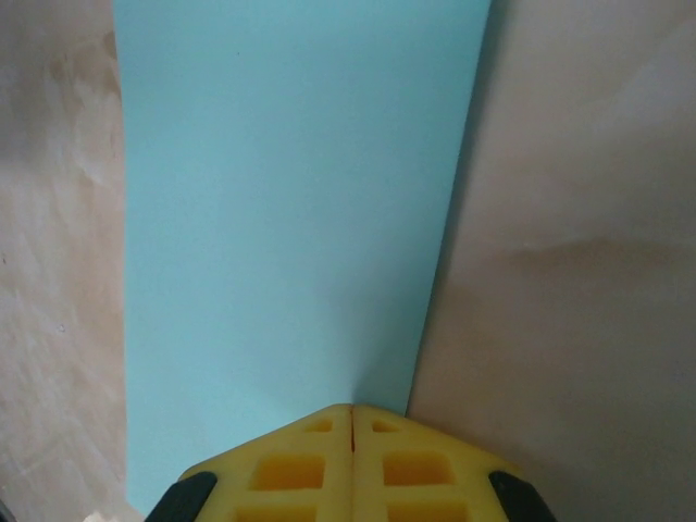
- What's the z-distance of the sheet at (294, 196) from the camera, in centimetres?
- 9.1 centimetres.
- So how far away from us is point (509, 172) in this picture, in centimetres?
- 6.5 centimetres.
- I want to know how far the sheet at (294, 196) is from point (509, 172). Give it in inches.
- 1.7 inches.
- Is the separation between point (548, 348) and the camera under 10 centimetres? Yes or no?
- Yes.
